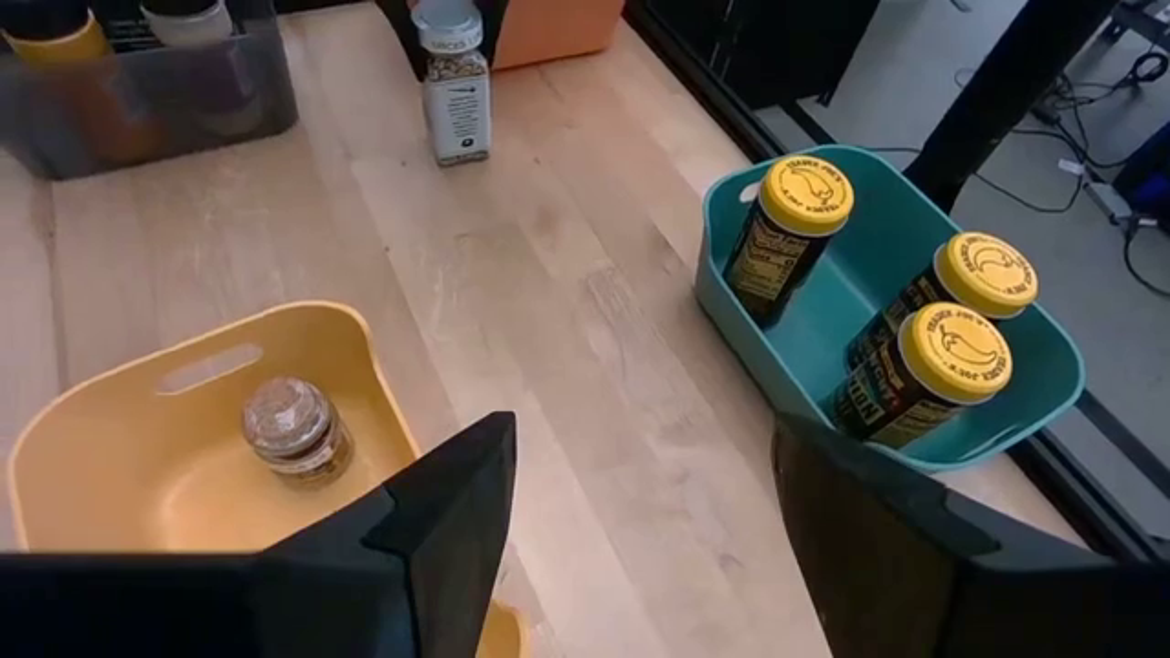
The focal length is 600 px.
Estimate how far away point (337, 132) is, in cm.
45.8
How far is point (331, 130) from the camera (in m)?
0.458
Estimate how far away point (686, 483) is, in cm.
33.8
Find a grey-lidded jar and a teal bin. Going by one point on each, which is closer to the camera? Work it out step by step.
Grey-lidded jar: pixel (295, 428), depth ≈ 26.8 cm
Teal bin: pixel (880, 253), depth ≈ 40.5 cm
Comparison: 26.8 < 40.5
Closer: grey-lidded jar
